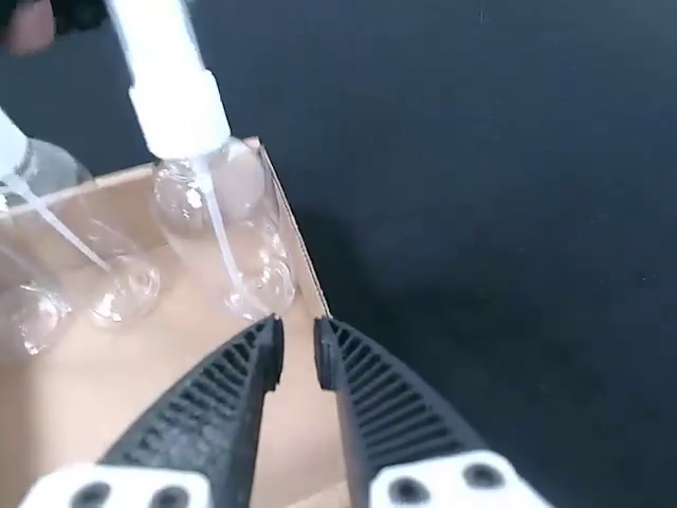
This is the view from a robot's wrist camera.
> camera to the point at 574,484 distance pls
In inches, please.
7.3
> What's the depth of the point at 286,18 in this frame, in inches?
11.5
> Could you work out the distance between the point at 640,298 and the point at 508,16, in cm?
17.7
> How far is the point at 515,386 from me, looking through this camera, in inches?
7.8
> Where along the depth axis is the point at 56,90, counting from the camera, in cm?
27.5
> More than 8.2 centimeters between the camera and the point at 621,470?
Yes.
